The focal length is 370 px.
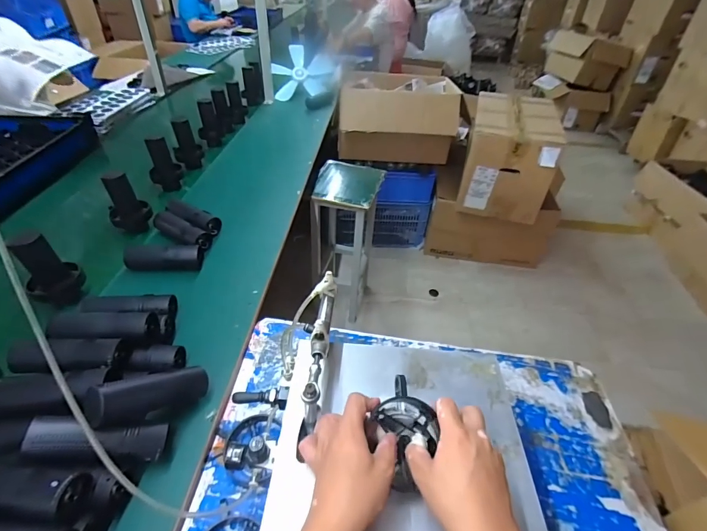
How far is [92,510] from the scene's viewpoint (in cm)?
46.6

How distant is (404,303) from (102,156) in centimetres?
142.8

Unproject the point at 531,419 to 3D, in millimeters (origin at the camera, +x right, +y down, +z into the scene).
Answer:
(315, 273, 653)

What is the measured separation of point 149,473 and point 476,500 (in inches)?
18.21

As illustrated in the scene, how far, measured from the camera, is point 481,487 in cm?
34.2

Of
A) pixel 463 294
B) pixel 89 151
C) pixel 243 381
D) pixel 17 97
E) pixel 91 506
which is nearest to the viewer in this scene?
pixel 91 506

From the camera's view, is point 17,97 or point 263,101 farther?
point 263,101

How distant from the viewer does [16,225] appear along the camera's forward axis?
0.988 m

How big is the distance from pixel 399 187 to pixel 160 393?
170.2 cm

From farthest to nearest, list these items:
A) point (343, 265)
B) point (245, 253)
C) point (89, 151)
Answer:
point (343, 265), point (89, 151), point (245, 253)

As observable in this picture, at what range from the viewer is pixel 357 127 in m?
1.733

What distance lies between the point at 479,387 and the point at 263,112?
1815mm

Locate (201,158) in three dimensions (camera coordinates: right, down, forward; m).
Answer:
(-0.550, -0.387, 1.332)

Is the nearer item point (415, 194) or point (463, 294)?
point (463, 294)

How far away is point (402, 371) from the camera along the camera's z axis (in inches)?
20.70

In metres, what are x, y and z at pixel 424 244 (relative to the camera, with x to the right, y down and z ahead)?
(0.422, -0.123, 2.204)

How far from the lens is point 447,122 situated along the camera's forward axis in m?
1.774

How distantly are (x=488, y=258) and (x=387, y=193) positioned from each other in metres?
0.666

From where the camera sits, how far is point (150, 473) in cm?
53.4

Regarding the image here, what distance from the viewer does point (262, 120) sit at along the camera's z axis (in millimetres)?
1925

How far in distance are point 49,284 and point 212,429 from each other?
49.8cm

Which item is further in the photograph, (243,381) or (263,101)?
(263,101)

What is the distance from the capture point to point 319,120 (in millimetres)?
1892
